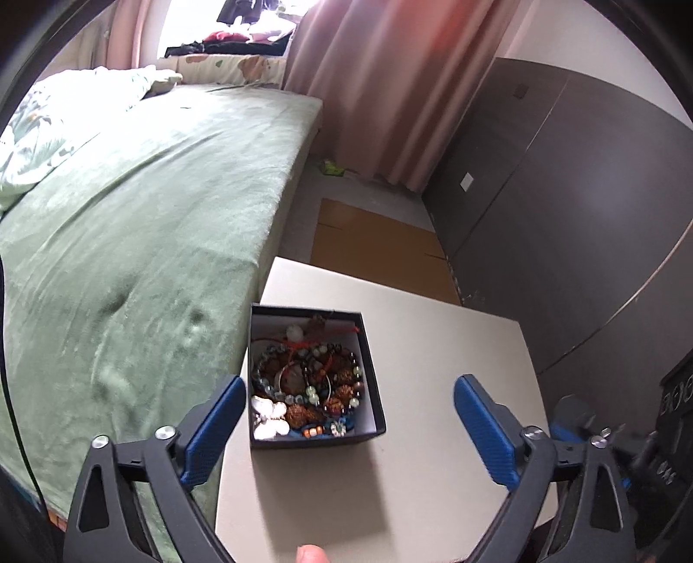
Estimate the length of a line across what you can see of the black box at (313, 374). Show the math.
Real size ~ 10.9 cm
Endpoints: (248, 377), (375, 373)
Size in the image = sqrt((375 - 248)**2 + (377 - 373)**2) = 127 px
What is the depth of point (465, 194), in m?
1.22
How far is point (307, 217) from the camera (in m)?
1.17
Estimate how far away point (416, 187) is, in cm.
160.3
